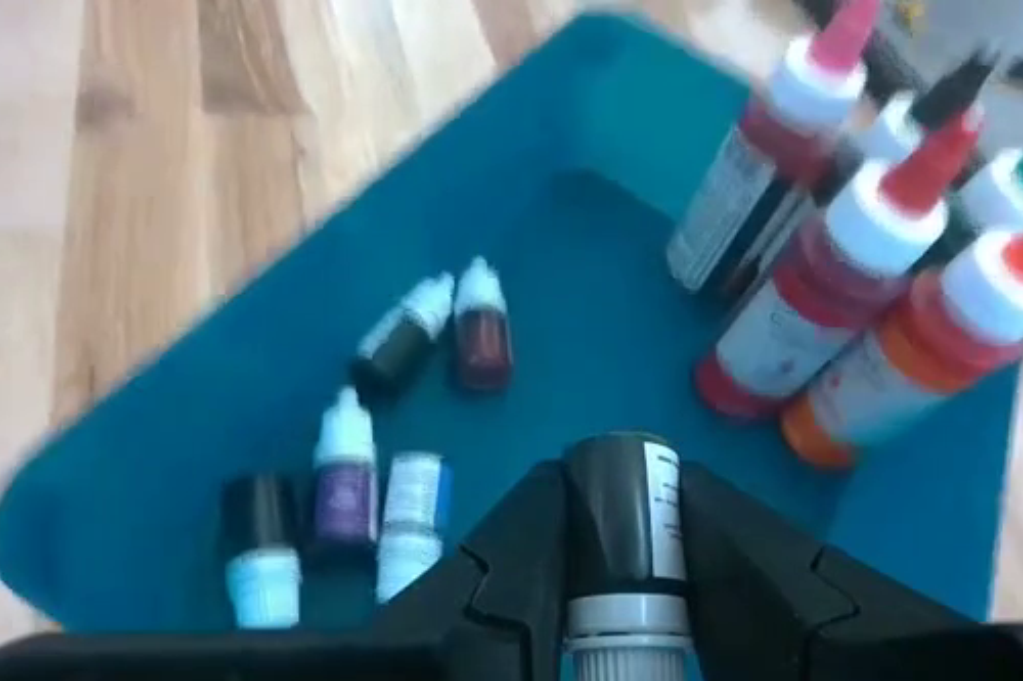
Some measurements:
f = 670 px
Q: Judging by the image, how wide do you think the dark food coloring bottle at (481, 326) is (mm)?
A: Roughly 18 mm.
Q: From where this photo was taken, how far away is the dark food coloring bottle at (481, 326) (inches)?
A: Roughly 9 in.
